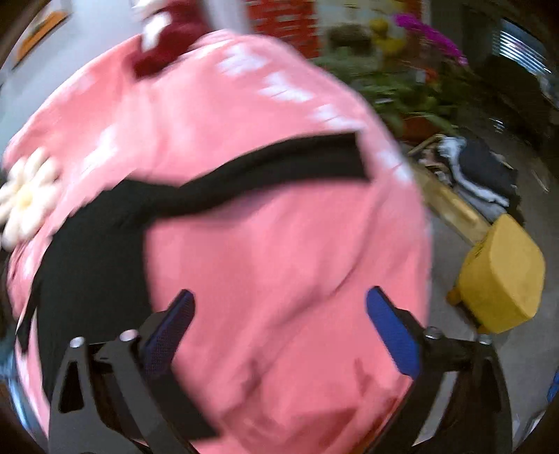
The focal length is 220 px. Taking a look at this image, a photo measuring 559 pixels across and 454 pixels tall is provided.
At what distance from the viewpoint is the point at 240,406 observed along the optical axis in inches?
6.09

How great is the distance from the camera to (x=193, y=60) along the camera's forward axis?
443 millimetres

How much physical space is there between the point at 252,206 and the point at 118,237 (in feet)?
0.709

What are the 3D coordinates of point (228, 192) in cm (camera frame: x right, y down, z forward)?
(-6.8, -4.7, 27.8)

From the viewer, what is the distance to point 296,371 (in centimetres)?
17.5

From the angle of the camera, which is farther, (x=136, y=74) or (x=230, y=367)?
(x=136, y=74)

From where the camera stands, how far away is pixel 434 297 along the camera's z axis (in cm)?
53.4

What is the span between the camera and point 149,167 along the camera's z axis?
1.416 ft

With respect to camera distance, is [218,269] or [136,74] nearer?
[218,269]

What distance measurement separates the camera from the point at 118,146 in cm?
59.8

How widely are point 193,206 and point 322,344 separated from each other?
0.787 ft

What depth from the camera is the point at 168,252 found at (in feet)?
0.873

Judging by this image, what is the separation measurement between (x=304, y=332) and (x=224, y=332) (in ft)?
0.268

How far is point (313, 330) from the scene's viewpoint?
0.199 m

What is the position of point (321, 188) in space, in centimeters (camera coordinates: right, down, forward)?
(5.3, -4.9, 26.7)

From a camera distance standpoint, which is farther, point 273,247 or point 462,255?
point 462,255

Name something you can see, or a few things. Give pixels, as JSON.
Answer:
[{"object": "yellow stool", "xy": [499, 275]}]

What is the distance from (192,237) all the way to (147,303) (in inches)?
4.26
